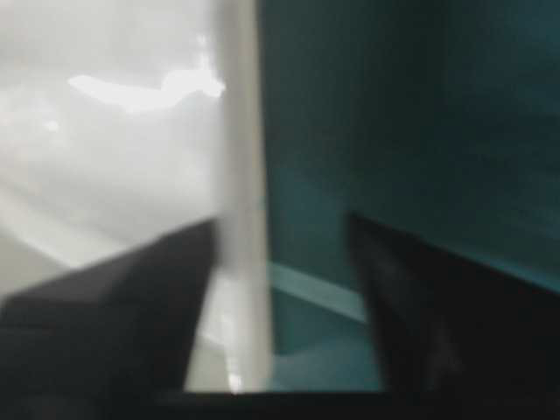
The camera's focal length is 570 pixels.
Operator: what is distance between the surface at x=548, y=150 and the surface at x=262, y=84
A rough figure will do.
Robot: 81 millimeters.
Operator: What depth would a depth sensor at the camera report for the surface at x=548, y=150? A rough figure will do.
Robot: 130 millimeters.
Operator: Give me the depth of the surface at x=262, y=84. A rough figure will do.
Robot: 169 millimeters.
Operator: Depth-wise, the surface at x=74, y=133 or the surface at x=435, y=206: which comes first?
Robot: The surface at x=435, y=206.
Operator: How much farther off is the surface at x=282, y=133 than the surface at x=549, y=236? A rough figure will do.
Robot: 34 millimeters.
